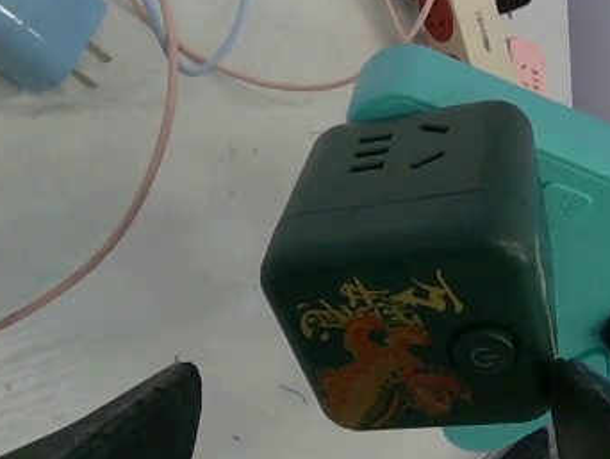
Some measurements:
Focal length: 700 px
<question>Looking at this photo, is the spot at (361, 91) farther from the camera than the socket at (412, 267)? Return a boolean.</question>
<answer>True</answer>
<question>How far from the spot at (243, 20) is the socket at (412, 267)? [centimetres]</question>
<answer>25.3</answer>
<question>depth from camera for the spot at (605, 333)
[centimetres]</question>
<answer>19.9</answer>
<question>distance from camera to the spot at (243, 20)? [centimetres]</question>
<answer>35.1</answer>
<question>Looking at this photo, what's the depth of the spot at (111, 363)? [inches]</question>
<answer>12.0</answer>
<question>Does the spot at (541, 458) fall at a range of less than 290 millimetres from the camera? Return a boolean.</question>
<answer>False</answer>
